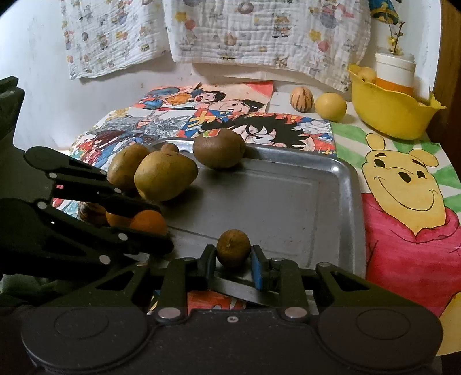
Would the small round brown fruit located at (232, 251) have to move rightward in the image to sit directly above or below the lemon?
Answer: yes
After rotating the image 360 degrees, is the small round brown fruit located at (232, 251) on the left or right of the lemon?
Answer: left
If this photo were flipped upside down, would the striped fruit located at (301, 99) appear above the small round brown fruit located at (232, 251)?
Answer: no
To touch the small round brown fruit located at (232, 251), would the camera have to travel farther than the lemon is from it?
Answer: no
